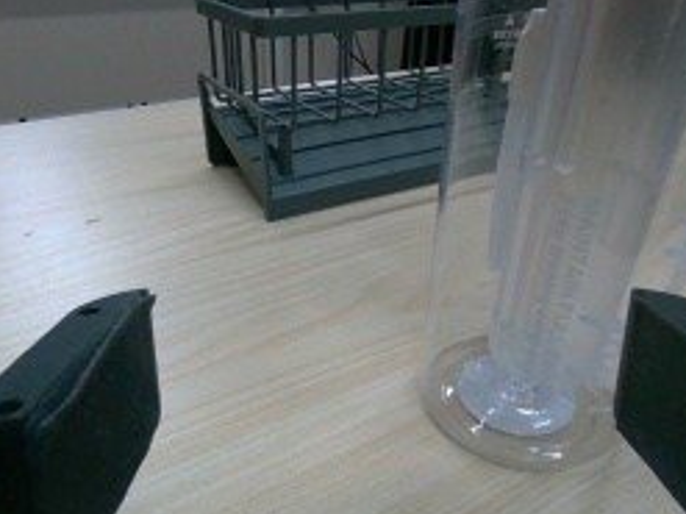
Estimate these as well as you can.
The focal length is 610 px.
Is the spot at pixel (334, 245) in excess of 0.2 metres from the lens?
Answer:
yes
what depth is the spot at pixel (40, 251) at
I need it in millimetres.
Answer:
It's 302 millimetres away.
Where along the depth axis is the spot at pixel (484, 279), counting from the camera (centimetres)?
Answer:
Roughly 16.8 centimetres from the viewpoint.
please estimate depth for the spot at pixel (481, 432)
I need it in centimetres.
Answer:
The spot at pixel (481, 432) sits about 19.6 centimetres away.
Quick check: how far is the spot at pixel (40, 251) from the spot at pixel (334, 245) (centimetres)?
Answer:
Somewhere around 14.9 centimetres.
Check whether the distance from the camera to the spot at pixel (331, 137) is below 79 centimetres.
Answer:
yes
